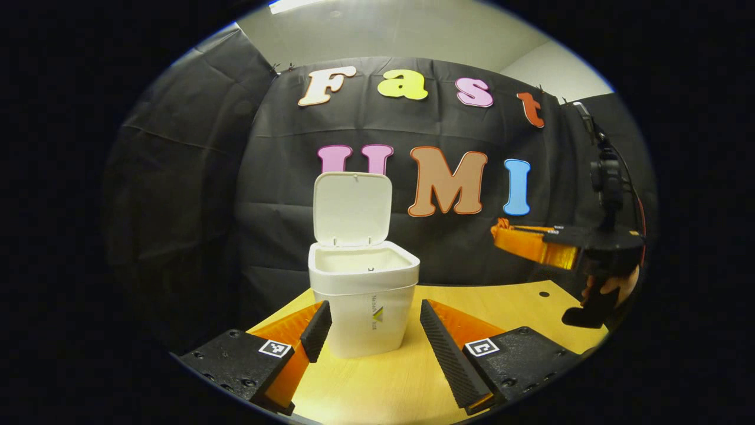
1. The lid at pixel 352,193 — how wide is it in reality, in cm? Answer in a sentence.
The physical width of the lid at pixel 352,193 comes out to 18.6 centimeters.
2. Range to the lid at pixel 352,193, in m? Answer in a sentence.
The camera is separated from the lid at pixel 352,193 by 0.427 meters.
